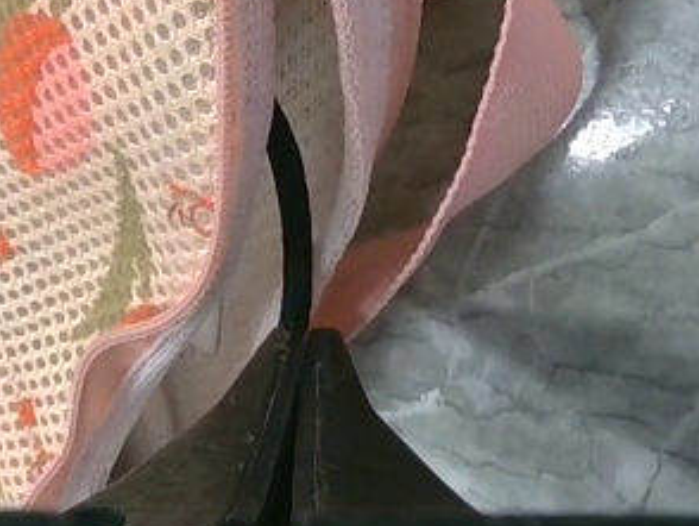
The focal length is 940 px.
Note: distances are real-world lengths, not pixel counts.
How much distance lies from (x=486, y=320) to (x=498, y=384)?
11 mm

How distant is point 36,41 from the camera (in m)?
0.132

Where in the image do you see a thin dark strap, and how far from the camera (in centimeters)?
(293, 201), 13.8 centimeters

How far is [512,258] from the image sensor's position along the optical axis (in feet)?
0.482

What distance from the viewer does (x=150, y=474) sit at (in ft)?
0.290

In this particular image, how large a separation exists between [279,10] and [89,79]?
3.0cm

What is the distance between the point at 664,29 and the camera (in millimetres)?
121

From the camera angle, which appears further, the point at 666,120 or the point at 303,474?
the point at 666,120

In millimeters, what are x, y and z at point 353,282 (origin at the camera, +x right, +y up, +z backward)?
(1, -3, -155)

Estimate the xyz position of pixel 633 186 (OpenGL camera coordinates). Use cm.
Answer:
(4.0, 1.1, -13.1)

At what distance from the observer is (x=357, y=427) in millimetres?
101

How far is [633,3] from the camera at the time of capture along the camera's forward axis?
0.400 ft

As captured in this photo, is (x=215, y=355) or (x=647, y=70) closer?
(x=647, y=70)

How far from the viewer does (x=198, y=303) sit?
14.0 centimetres

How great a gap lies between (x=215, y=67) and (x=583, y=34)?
51 millimetres

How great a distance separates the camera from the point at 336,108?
0.132m

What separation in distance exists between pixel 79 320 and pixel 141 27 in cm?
5.8
